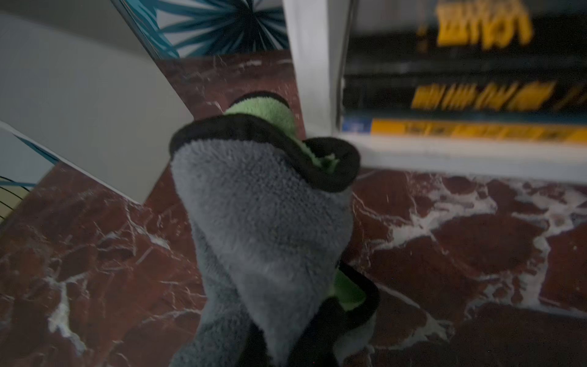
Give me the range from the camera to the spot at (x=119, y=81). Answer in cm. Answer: 22.7 centimeters
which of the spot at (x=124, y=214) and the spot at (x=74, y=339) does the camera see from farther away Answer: the spot at (x=124, y=214)
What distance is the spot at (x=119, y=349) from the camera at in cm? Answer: 18.5 centimeters
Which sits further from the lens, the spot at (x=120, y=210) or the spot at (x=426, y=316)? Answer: the spot at (x=120, y=210)
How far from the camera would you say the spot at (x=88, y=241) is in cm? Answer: 25.5 centimeters
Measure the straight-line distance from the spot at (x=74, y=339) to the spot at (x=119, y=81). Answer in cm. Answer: 24.8 centimeters
